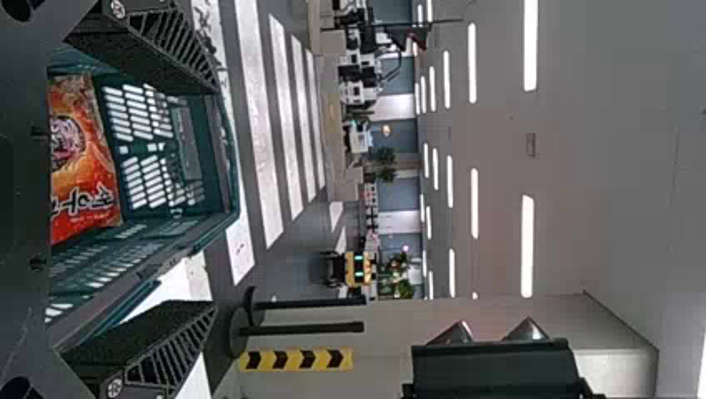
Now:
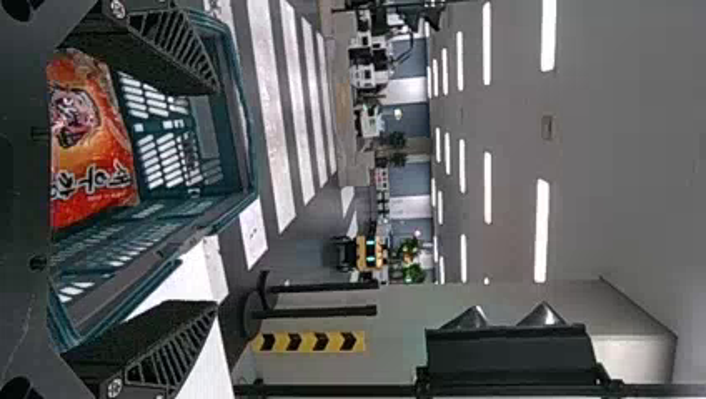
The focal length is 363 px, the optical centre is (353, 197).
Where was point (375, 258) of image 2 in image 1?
[363, 273]
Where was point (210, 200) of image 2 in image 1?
[192, 220]
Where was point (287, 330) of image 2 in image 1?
[273, 347]
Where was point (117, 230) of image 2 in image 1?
[99, 250]
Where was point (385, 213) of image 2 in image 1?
[374, 228]
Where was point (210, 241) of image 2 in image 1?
[195, 258]
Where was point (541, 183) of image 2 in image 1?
[526, 199]
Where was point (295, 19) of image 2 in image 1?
[285, 36]
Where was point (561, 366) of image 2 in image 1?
[546, 381]
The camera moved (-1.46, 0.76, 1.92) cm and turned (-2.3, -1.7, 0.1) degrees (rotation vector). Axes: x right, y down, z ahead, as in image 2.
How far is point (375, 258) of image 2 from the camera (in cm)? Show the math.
In image 1: (363, 273)
Lens distortion: small
With the camera's turn undone = (363, 273) rotated by (2.3, 1.7, -0.1) degrees = (374, 258)
Parallax in x = 374 - 375 = -1 px, too small to triangulate
Depth by eye ~ 591.5 cm
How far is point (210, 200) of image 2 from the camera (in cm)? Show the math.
In image 1: (192, 220)
Lens distortion: small
With the camera's turn undone = (192, 220) rotated by (2.3, 1.7, -0.1) degrees = (205, 205)
Parallax in x = 205 - 210 = -5 px, too small to triangulate
Depth by eye ~ 43.6 cm
